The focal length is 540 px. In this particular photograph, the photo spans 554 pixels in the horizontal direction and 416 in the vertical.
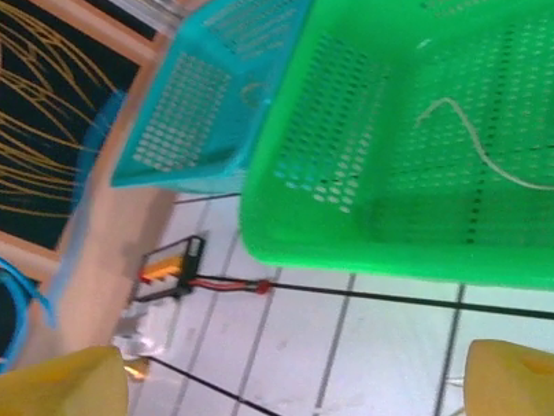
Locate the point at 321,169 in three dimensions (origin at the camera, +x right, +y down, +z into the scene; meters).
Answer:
(0.034, -0.030, 0.417)

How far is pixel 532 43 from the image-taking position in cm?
35.7

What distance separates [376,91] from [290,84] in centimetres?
7.8

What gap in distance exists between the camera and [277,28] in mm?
651

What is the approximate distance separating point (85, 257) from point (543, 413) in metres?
0.77

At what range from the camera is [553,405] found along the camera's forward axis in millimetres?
69

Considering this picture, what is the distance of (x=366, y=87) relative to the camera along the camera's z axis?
1.450 ft

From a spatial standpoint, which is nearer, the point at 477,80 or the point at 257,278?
the point at 477,80

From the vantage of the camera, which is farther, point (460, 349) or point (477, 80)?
point (477, 80)

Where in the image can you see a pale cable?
(540, 187)

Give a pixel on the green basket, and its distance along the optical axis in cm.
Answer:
(364, 153), 43.3 cm

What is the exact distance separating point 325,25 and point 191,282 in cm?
31.8

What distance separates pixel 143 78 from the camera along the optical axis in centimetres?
83.6

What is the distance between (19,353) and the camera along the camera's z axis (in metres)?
0.72

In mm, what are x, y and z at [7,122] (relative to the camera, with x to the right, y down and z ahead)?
(-366, -116, 728)

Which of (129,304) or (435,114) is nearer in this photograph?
(435,114)

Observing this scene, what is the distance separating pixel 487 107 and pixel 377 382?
199 millimetres

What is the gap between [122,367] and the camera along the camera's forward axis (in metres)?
0.10

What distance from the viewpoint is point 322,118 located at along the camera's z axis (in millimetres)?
423
